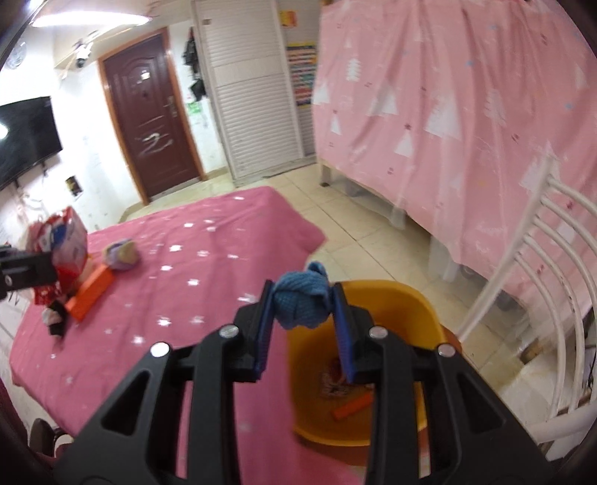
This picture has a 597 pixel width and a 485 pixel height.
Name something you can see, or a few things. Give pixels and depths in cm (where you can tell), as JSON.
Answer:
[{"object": "balled blue knitted cloth", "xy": [301, 300], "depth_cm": 10.5}, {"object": "orange box", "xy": [91, 293]}, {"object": "yellow bin", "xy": [377, 299], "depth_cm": 32.1}, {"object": "dark brown door", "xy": [146, 131], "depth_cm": 201.8}, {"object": "white slatted chair", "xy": [554, 315]}, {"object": "pink star-printed tablecloth", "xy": [209, 261], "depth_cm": 23.9}]

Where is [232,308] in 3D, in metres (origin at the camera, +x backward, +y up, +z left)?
(-0.186, -0.064, 0.061)

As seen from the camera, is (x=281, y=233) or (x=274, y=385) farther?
(x=281, y=233)

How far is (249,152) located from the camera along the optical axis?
210.0 cm

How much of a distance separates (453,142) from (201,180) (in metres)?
2.66

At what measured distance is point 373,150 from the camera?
4.002 ft

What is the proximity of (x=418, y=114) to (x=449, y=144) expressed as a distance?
231mm

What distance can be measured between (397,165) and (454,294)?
72.3 cm

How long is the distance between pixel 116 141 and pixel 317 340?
9.678ft

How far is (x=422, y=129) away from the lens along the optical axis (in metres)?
0.90

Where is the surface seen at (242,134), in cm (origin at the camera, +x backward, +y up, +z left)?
(-197.2, 95.0, 56.7)

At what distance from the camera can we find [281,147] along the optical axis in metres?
2.20

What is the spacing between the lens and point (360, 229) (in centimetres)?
144.0

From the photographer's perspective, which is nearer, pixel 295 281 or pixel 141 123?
pixel 295 281

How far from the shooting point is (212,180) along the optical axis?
8.346 ft

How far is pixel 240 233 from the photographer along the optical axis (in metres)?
0.27

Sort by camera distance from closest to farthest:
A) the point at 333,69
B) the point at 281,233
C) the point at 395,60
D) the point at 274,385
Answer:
the point at 274,385, the point at 281,233, the point at 395,60, the point at 333,69

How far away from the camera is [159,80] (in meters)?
1.77
